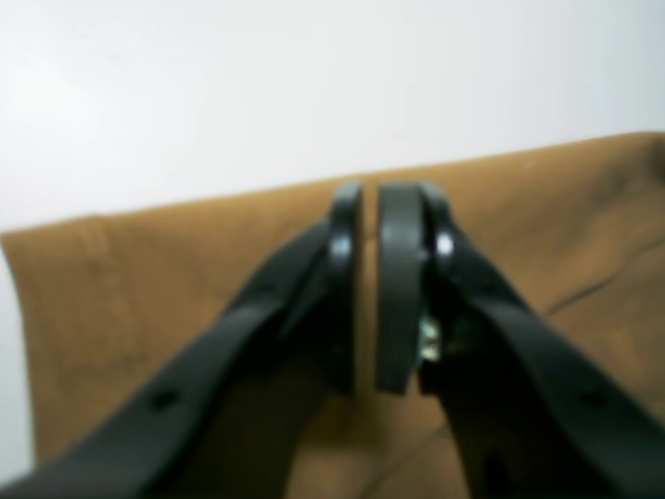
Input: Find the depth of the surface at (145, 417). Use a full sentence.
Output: Relative to the camera, the surface at (145, 417) sits at a depth of 64mm.
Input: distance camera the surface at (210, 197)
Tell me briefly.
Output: Measured from the camera, the surface at (210, 197) is 158mm away.
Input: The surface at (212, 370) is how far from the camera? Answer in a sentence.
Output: The camera's distance to the surface at (212, 370) comes out to 71mm.
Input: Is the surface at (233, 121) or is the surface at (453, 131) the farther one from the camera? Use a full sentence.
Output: Ranking the surface at (233, 121) and the surface at (453, 131) by depth, the farther comes out as the surface at (453, 131).
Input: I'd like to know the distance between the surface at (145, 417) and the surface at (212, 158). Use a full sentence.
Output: A straight line from the surface at (145, 417) to the surface at (212, 158) would be 108mm long.
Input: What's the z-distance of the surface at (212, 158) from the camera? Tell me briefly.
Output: From the lens, the surface at (212, 158) is about 159mm away.
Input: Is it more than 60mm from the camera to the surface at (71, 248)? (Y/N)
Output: Y
